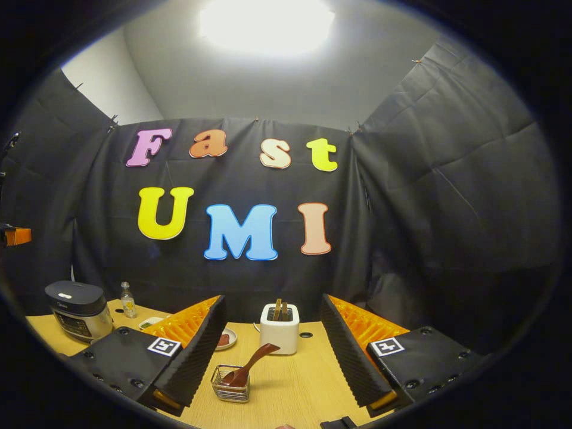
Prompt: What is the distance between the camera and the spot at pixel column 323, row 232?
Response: Roughly 97.5 centimeters.

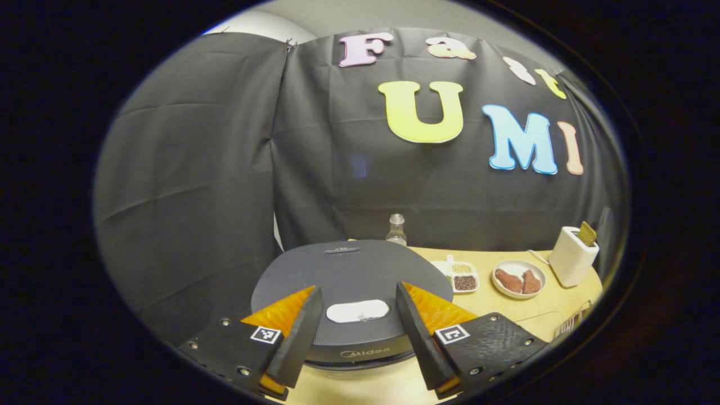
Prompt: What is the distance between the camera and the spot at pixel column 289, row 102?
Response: Roughly 75.2 centimeters.

